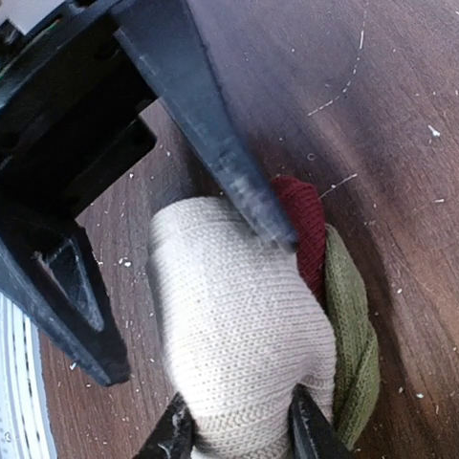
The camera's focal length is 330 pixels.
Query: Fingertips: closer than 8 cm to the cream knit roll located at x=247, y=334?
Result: yes
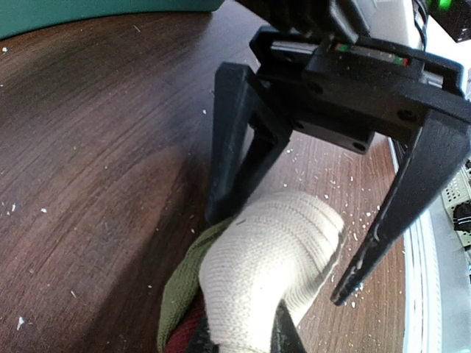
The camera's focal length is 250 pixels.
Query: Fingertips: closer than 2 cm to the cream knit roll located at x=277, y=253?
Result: no
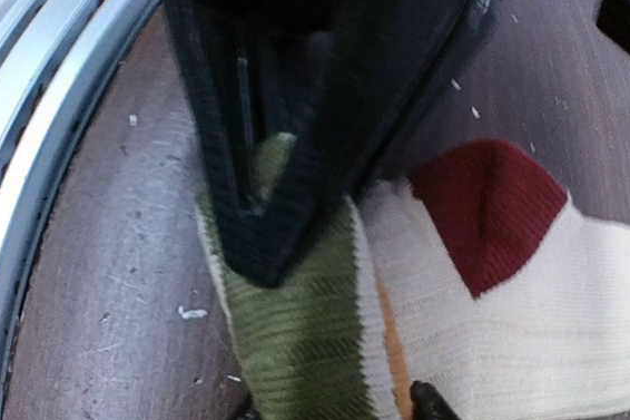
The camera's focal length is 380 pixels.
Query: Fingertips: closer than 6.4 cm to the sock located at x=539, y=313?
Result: no
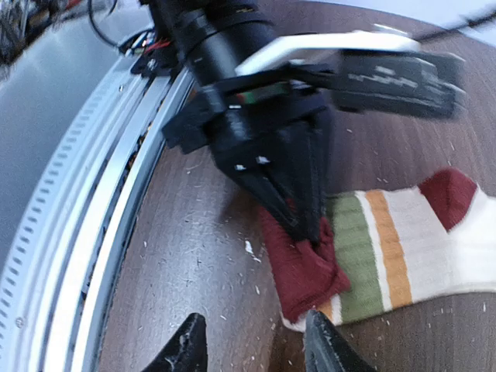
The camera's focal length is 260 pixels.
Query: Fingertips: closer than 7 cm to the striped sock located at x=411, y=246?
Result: no
